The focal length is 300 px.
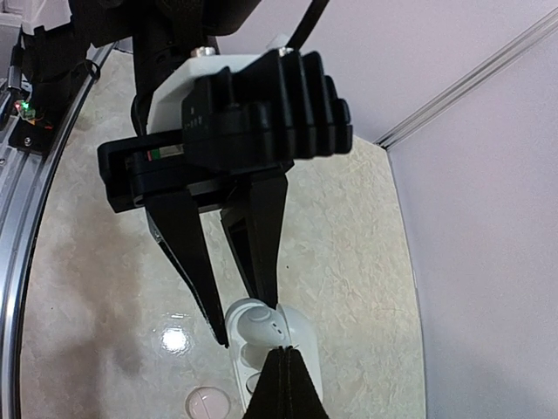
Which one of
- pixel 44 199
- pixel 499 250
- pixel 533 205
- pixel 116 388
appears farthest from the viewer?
pixel 499 250

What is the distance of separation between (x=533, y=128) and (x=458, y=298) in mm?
392

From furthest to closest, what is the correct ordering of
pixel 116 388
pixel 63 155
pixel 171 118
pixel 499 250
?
pixel 499 250 > pixel 63 155 > pixel 116 388 > pixel 171 118

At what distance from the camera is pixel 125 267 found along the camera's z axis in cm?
33.0

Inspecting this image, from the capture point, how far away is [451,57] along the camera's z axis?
1.759 feet

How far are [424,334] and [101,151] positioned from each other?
68.8cm

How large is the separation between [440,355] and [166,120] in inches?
26.37

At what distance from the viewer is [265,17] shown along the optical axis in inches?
18.58

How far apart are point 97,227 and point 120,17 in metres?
0.27

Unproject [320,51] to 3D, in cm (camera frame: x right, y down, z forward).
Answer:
(8.1, -32.1, 54.7)

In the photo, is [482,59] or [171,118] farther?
[482,59]

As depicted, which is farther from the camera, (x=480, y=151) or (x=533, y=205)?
(x=480, y=151)

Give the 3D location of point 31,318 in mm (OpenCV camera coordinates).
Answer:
(-284, 125, 240)

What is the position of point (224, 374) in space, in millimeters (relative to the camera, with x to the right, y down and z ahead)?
(-72, 214, 339)

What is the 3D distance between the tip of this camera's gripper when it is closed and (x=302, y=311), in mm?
365

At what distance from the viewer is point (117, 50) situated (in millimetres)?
457

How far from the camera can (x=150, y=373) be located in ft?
0.96

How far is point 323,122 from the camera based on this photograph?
6.3 cm

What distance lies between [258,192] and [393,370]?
1.723 ft

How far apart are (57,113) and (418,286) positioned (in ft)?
2.54

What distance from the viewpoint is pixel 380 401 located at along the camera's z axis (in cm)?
44.1

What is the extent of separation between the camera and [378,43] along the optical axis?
0.52m

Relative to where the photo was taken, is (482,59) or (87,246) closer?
(87,246)

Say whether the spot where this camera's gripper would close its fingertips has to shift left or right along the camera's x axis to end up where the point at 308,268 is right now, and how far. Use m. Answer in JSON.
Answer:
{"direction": "right", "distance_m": 0.044}

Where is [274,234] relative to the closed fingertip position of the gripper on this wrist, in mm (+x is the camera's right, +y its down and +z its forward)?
(-4, -40, 47)

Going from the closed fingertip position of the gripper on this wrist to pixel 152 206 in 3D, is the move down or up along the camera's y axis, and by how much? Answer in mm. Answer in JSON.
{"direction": "up", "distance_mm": 54}

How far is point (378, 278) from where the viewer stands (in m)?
0.56
